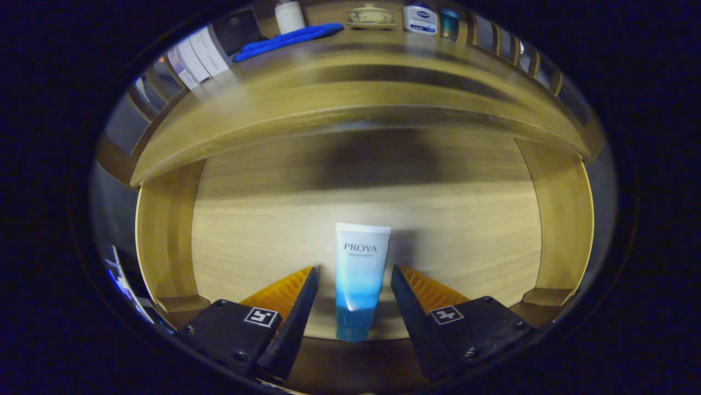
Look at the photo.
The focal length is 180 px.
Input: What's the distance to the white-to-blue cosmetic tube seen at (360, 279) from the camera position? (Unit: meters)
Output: About 0.102 m.
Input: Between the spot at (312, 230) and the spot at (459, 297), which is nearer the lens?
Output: The spot at (459, 297).
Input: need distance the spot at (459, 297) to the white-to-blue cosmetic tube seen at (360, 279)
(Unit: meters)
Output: About 0.068 m.
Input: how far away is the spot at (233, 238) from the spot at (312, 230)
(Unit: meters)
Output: About 0.103 m.
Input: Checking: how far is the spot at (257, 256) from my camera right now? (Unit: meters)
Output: About 0.154 m.
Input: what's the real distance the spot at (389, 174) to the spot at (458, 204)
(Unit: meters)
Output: About 0.077 m.
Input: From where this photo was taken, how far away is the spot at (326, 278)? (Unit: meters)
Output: About 0.145 m.
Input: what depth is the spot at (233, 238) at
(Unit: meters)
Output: About 0.162 m.
